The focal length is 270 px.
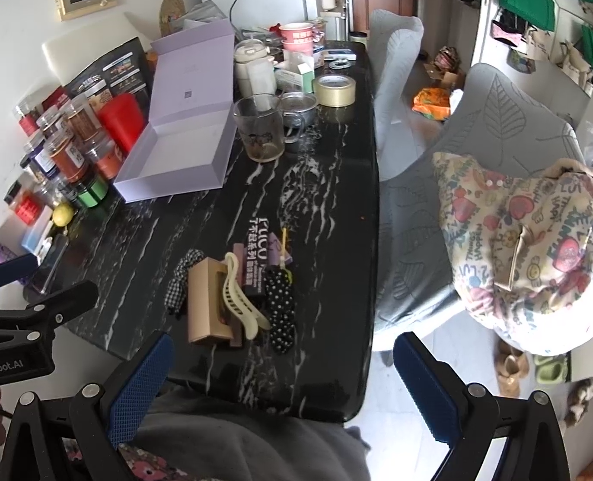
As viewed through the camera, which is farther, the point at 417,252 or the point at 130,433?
the point at 417,252

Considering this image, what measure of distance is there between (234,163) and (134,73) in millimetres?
404

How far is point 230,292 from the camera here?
294mm

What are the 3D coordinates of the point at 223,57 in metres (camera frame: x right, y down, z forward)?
(-0.171, -0.452, 0.520)

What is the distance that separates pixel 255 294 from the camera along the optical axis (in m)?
0.306

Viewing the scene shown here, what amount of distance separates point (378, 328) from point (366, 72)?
2.417ft

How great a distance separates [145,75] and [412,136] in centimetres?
168.1

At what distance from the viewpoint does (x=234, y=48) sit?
1.714ft

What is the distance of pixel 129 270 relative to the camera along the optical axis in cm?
38.1

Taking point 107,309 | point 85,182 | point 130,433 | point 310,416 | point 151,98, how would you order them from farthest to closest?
1. point 151,98
2. point 85,182
3. point 107,309
4. point 310,416
5. point 130,433

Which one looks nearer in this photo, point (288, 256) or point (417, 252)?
point (288, 256)

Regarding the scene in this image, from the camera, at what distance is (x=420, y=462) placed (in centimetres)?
68.4

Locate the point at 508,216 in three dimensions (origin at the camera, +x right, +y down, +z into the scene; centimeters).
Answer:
(24.9, -3.1, 24.0)

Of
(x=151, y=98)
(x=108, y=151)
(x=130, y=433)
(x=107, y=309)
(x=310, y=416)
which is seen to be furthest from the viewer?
(x=151, y=98)

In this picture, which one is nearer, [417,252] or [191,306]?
[191,306]

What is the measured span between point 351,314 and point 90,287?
11.12 inches

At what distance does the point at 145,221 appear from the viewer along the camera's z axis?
43.6 centimetres

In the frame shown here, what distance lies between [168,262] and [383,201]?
0.542 metres

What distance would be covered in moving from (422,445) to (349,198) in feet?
3.292

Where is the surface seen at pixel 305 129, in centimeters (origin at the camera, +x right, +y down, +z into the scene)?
(2.0, -23.6, 53.1)

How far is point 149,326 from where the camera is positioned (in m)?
0.327

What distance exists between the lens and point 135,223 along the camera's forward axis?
1.435 ft

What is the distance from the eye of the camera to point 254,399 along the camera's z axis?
0.887 ft
